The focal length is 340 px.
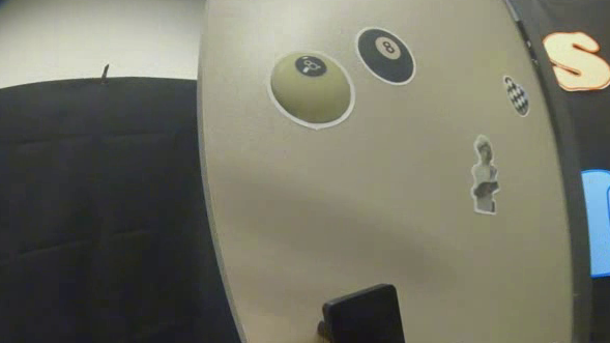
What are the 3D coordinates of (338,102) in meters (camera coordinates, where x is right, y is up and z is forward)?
(0.015, 0.041, 0.167)

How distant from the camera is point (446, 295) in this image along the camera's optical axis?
170 millimetres

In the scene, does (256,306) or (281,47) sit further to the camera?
(281,47)

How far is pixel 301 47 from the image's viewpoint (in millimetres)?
167

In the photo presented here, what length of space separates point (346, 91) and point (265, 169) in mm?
68

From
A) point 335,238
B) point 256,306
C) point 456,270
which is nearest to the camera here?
point 256,306

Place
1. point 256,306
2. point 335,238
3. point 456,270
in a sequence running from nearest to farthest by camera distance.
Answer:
point 256,306
point 335,238
point 456,270

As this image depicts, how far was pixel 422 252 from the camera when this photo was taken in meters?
0.167

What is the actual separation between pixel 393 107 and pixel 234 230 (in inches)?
4.72

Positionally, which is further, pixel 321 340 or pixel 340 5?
pixel 340 5

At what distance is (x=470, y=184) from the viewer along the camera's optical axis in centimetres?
20.7

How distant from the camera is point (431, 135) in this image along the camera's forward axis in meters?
0.198

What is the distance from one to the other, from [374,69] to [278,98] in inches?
2.73

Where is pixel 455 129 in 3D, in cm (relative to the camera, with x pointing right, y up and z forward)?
(10.1, 3.8, 21.3)

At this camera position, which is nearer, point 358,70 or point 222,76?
point 222,76

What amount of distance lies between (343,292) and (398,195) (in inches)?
2.60

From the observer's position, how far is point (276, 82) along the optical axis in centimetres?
15.3

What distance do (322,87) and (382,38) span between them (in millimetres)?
74

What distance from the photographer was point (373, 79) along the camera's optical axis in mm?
185

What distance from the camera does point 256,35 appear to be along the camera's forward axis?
15.5 cm

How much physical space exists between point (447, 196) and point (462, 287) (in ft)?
0.223

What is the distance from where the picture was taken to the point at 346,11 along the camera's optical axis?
0.191m

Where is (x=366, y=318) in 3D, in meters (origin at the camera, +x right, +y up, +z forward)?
(0.022, -0.063, 0.112)
